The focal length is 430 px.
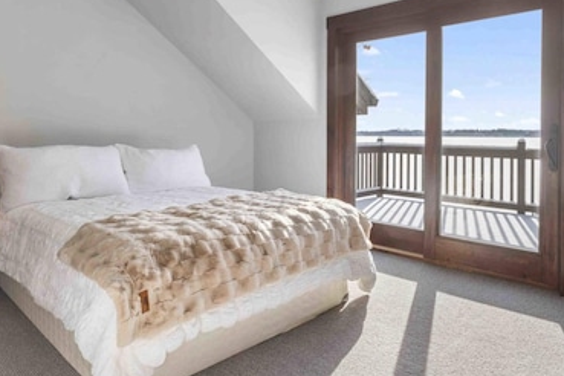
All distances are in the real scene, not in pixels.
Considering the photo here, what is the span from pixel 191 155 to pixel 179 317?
7.27 ft

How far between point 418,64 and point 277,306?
2.54 metres

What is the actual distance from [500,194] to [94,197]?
3376 millimetres

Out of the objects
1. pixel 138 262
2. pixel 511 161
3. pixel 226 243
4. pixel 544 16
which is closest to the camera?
pixel 138 262

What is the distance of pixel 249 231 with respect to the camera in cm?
214

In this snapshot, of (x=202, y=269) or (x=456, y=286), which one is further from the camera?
(x=456, y=286)

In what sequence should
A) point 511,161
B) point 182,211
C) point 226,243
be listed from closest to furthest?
point 226,243 → point 182,211 → point 511,161

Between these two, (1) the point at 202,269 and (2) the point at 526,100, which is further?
(2) the point at 526,100

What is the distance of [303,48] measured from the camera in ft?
13.3

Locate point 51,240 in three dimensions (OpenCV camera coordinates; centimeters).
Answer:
(-118, 26, 220)

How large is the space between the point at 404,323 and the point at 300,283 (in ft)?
2.24

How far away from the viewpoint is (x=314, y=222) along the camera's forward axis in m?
2.45

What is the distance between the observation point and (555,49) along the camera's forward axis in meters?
2.94

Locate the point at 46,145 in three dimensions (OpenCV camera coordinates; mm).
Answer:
(-1897, -345, 3411)

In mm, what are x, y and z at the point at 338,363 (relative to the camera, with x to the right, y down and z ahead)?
(265, 821, 2106)

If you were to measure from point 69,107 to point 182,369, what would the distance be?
8.43ft

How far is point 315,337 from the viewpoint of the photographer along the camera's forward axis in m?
2.36

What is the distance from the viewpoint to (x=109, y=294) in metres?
1.62

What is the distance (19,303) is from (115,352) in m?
1.42

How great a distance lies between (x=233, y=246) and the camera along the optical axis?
6.61 ft

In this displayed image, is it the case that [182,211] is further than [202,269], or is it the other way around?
[182,211]

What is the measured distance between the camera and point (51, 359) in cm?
212

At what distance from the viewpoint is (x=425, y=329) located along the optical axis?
2.47 metres
